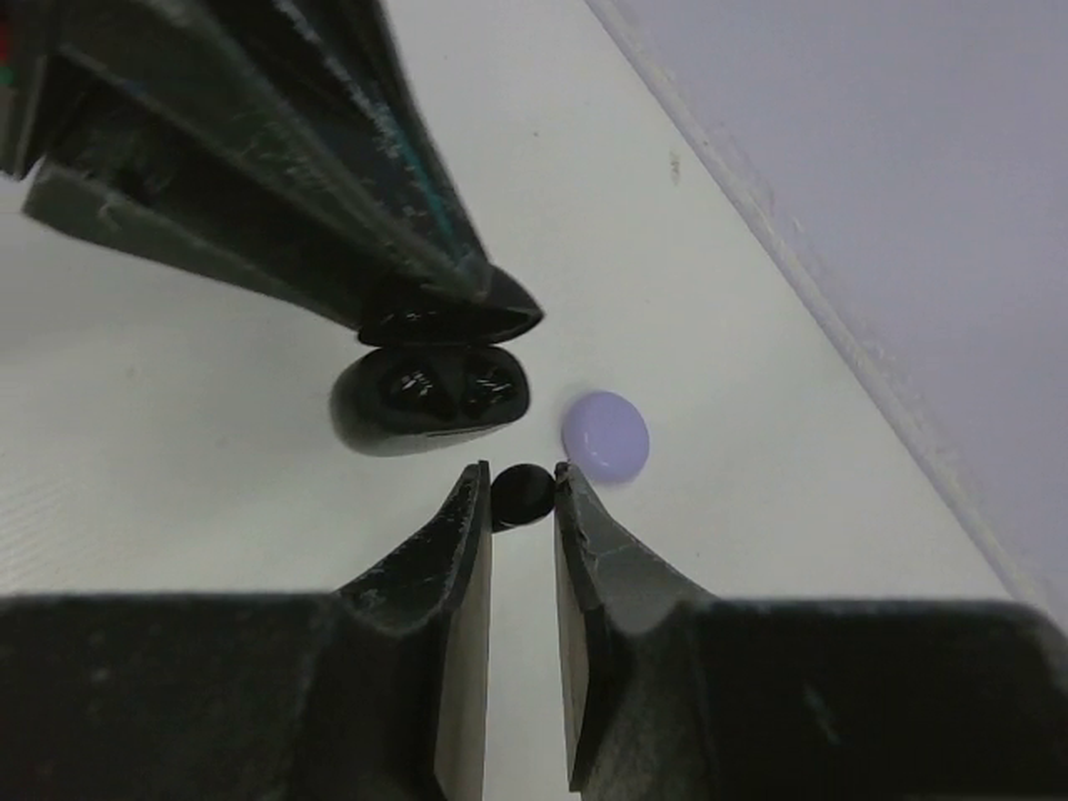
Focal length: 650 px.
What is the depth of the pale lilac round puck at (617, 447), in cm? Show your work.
True size ≈ 4.8 cm
Endpoints: (573, 407), (642, 470)
Apparent size = √((642 − 573)² + (470 − 407)²) = 93 px
Depth = focal length × true size / apparent size = 650 × 4.8 / 93 = 33.5 cm
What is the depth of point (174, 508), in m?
0.238
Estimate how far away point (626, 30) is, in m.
0.502
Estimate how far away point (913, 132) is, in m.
0.414
